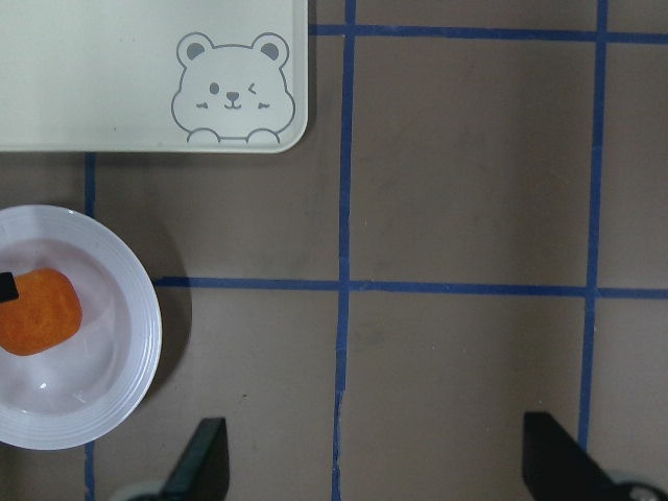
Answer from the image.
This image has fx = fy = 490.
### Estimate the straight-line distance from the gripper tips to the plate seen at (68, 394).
0.409 meters

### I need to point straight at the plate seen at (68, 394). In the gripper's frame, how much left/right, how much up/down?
0.267 meters left, 0.111 meters down

